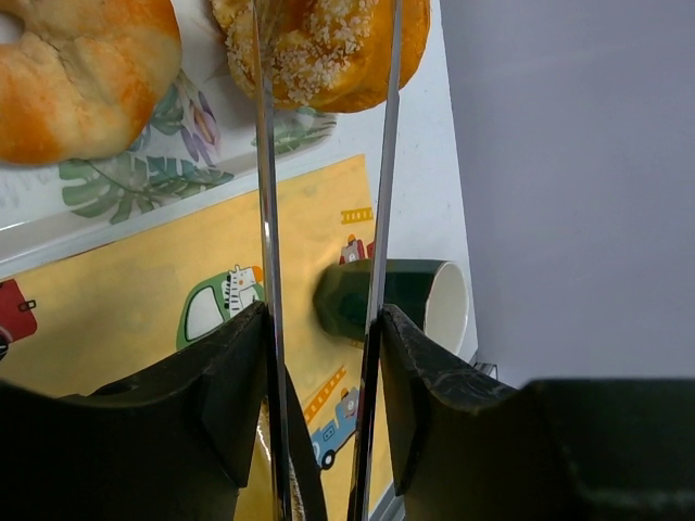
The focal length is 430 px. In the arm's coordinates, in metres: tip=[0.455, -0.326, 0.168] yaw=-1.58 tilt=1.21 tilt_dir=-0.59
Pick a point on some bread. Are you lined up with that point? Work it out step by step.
Bread: at (90, 67)
Going straight down, the gripper lands at: (115, 297)
Offset right in the picture ≈ -0.037 m
Offset up in the picture ≈ 0.099 m
Picture right, in the arm's axes = (cos(yaw), sin(yaw)) = (cos(-1.58), sin(-1.58)) = (-0.009, -1.000)
Picture up, in the arm's axes = (-sin(yaw), cos(yaw)) = (1.000, -0.009)
Move = offset right * picture right + offset up * picture up = -0.037 * (-0.009, -1.000) + 0.099 * (1.000, -0.009) = (0.099, 0.036) m
Target = tip + move = (0.455, -0.326) + (0.099, 0.036) = (0.554, -0.290) m
Length of the move = sqrt(0.099^2 + 0.036^2) = 0.105 m
Lined up (within 0.02 m)? 0.105 >= 0.02, so no
